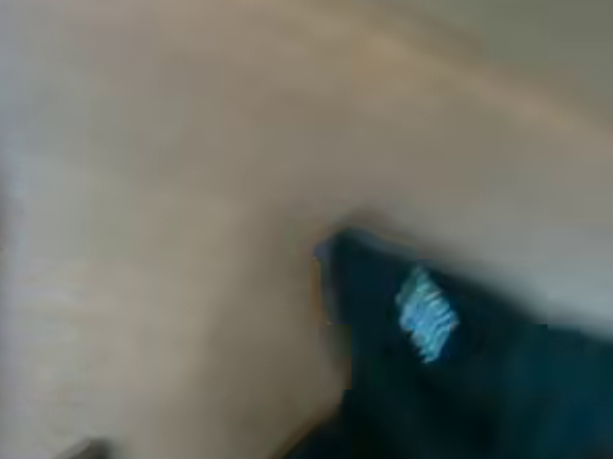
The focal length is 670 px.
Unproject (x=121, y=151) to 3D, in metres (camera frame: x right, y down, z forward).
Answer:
(-0.072, -0.030, 0.264)

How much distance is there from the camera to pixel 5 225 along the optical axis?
249 millimetres

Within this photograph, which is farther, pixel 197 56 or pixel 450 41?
pixel 450 41

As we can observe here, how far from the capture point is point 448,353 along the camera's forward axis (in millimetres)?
304

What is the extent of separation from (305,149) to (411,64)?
69mm

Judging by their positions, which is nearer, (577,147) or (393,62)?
(393,62)

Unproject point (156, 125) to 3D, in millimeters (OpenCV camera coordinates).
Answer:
(-59, -41, 269)

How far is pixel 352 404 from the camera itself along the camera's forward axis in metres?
0.287

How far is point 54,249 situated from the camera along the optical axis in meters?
0.253

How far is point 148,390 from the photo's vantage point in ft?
0.854

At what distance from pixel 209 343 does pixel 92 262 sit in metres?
0.055

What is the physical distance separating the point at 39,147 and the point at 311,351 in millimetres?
134

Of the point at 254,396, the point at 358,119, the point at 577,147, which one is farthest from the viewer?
the point at 577,147

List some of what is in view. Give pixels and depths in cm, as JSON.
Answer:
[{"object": "small white tag", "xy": [426, 311], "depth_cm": 30.2}]

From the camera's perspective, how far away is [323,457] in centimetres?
28.0

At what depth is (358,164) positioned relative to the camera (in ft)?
0.973

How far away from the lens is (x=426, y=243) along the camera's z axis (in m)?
0.305

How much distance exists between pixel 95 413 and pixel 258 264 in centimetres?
8.4
